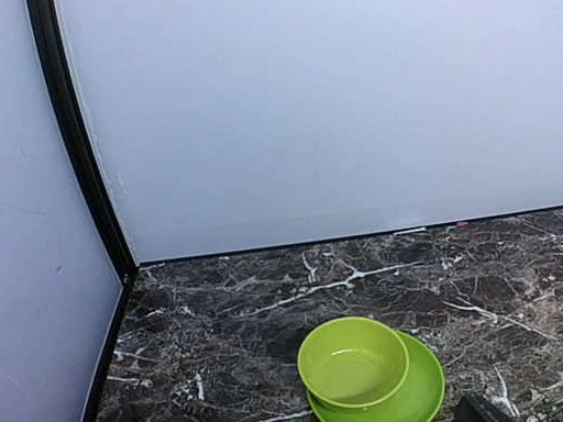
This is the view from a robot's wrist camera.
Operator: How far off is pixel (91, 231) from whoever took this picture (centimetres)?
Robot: It's roughly 56.4 centimetres from the lens.
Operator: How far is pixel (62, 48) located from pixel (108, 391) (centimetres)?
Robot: I get 46.9 centimetres.
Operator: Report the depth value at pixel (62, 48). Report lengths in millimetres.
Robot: Pixel (62, 48) sits about 444 millimetres away.
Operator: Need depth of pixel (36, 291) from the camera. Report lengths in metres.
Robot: The depth is 0.393 metres.
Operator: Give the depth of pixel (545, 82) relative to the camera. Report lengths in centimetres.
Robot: Close to 51.5 centimetres.
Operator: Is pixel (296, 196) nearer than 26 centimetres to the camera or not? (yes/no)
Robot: no
